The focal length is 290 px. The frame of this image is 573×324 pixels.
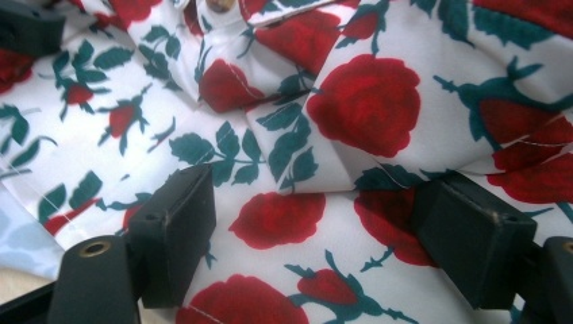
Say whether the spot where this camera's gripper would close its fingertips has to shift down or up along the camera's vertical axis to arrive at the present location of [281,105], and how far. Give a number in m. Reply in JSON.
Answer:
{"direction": "up", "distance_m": 0.029}

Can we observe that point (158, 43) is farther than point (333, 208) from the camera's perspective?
Yes

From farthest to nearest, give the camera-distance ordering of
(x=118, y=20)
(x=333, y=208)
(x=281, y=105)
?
(x=118, y=20) > (x=281, y=105) > (x=333, y=208)

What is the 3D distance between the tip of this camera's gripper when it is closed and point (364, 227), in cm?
3.2

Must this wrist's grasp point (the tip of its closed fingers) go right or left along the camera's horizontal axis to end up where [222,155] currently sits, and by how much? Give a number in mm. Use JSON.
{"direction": "left", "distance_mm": 30}

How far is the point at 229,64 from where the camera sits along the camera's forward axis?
0.12 metres

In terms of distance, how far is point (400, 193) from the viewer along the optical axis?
90mm

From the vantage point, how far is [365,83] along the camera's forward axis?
0.239ft

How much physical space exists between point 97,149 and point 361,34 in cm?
11.1

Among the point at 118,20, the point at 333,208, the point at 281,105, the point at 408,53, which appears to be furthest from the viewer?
the point at 118,20

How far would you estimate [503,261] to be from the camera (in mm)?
64

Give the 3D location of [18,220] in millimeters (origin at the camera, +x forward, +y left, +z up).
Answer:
(107, 98, -22)

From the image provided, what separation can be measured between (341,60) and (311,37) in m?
0.03

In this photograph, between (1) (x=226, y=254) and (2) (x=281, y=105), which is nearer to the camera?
(1) (x=226, y=254)

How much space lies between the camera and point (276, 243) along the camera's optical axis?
89 mm

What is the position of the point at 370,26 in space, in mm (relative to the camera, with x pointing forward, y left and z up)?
(71, -21, 33)

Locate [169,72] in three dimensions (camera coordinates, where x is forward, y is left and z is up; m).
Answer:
(0.132, 0.053, 0.041)

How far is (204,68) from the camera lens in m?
0.12

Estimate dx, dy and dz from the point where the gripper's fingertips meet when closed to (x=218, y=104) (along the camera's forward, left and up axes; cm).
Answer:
(1.1, 3.7, 3.1)

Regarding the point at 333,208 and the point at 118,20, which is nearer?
the point at 333,208

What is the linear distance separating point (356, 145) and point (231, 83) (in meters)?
0.06

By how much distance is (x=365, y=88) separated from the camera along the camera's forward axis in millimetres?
73

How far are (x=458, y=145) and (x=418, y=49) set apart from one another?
0.03m

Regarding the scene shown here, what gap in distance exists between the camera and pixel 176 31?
132 mm

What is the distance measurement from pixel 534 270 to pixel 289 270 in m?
0.07

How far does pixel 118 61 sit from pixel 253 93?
77 millimetres

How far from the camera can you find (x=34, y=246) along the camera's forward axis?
0.334 ft
